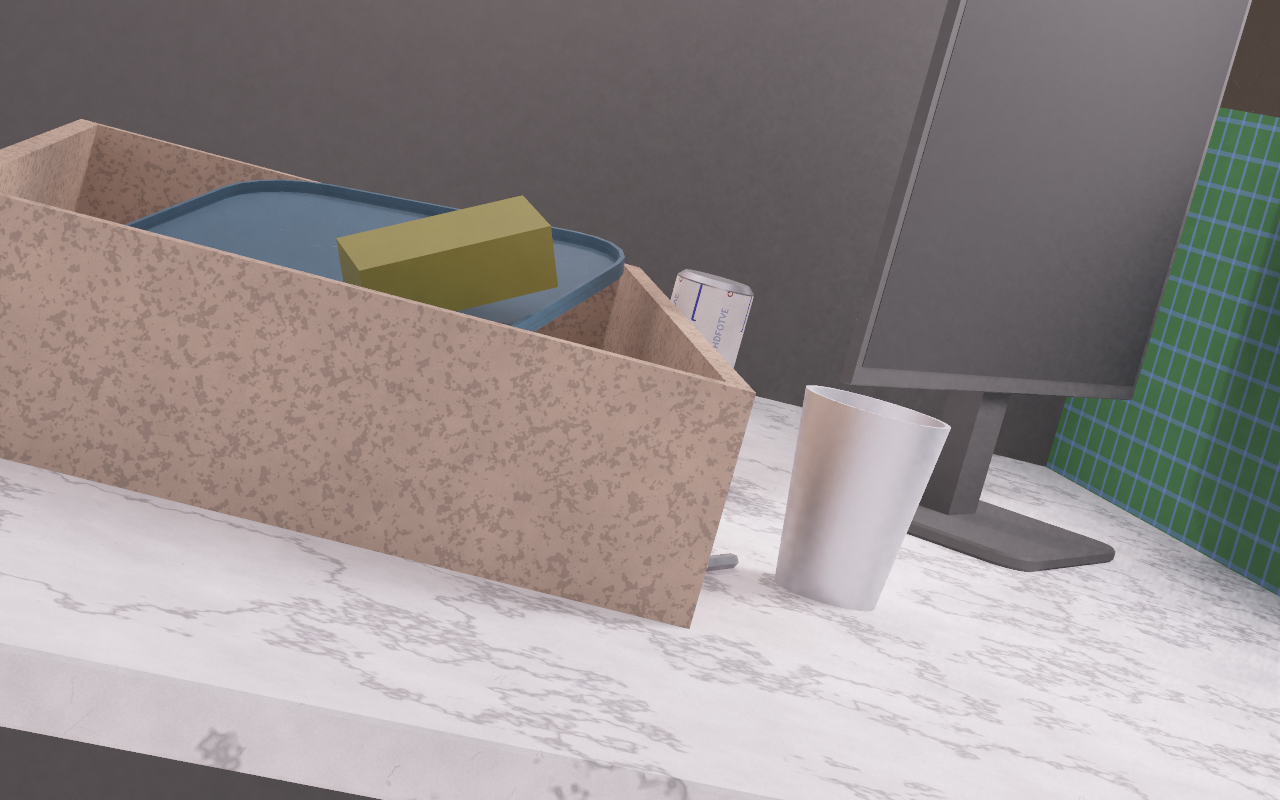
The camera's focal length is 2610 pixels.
Which has more distance from the camera: the monitor @ <1037, 230> or the cup @ <853, 494>?
Answer:
monitor
Along the optical axis, what's the offset from the block @ <456, 256> to the surface at <470, 93> (cm)? No need to be exact. Just the number.
Answer:
79
Distance from camera: which is greater, the surface at <569, 288> or the surface at <893, 752>?
Answer:
surface at <569, 288>
Estimate the distance that separates the surface at <582, 348> and the cup @ <853, 494>. Use cm. No need to be exact. Just the number.
Answer:
24
Can you measure the monitor @ <1037, 230> to the block @ <456, 256> (cm)? No need to be exact. Just the number.
Answer:
51
How far is the surface at <471, 309> from me, looking through this camera (cm)? No need to be exact. Just the number.
Answer:
152
What's the depth to the surface at <195, 257> (cm)? No need to be exact. Just the number.
Answer:
122
